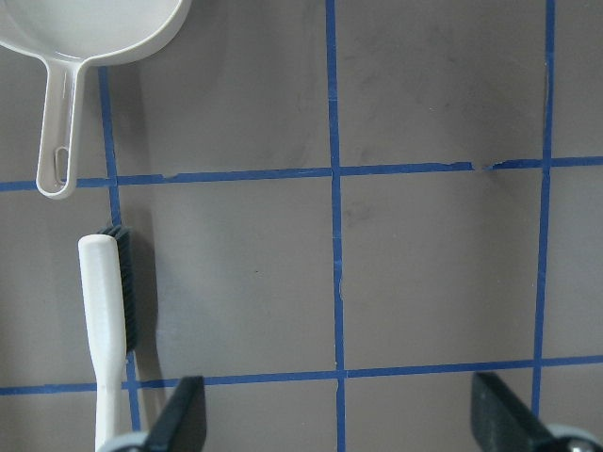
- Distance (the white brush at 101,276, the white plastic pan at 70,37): 9.9 inches
